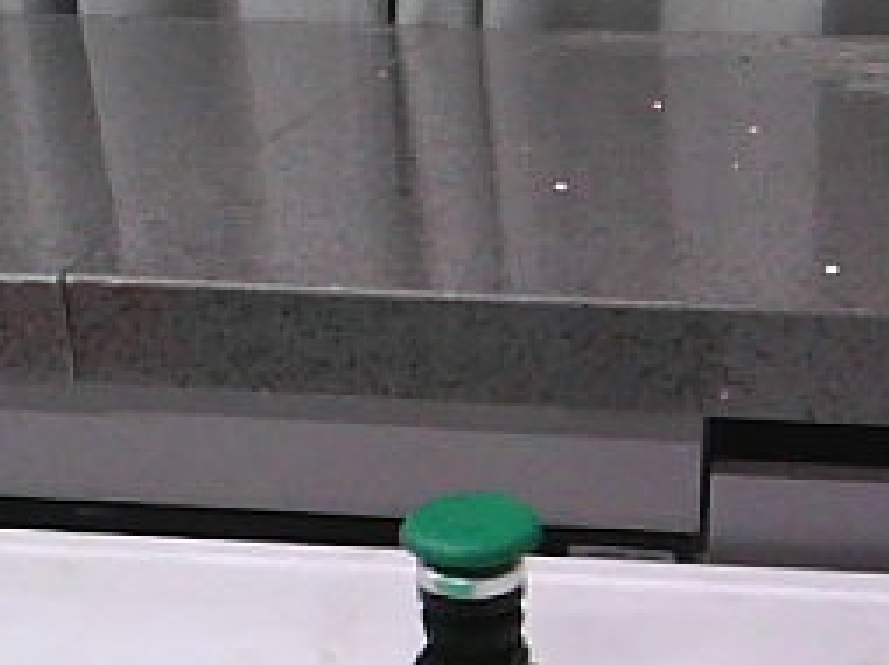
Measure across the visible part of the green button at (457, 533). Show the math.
True size: about 3.6 cm
Opposite edges: (404, 533), (540, 533)
Apparent size = 540 - 404 = 136 px
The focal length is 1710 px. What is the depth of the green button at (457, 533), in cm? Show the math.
Depth = focal length * true size / apparent size = 1710 * 3.6 / 136 = 45.3 cm
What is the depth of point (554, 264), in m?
0.611
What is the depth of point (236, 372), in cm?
60.0
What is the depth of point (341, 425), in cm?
61.0
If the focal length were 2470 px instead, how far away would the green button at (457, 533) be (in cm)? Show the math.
Depth = focal length * true size / apparent size = 2470 * 3.6 / 136 = 65.4 cm
